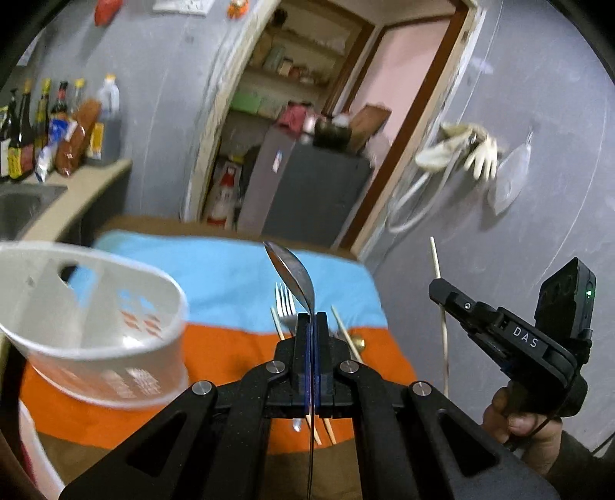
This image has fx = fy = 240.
**Estimate, in the real 3D scene, the distance from pixel (230,202) to pixel (322,60). Answer in m.**
1.444 m.

**Say the depth of pixel (319,225). Answer in m.**
1.340 m.

**Do you have the fork in sight?**
Yes.

**Check whether the camera can see a dark cabinet.**
Yes.

